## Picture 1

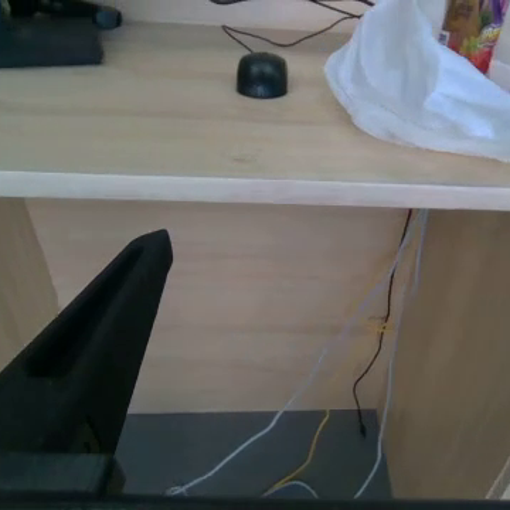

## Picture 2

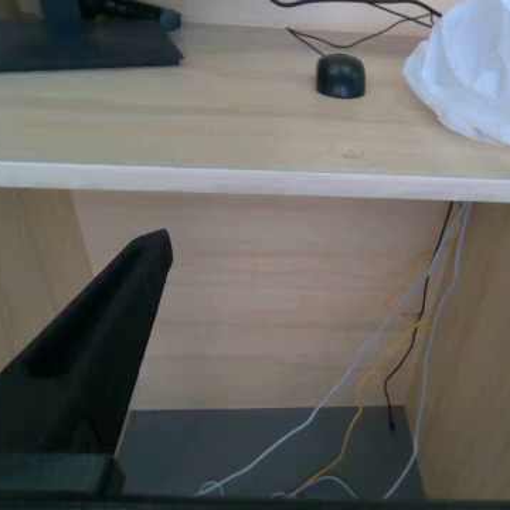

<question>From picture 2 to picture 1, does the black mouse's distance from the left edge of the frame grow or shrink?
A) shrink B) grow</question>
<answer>A</answer>
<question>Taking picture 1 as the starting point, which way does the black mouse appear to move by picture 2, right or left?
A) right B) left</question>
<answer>A</answer>
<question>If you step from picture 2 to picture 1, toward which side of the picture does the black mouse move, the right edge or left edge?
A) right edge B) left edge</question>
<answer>B</answer>
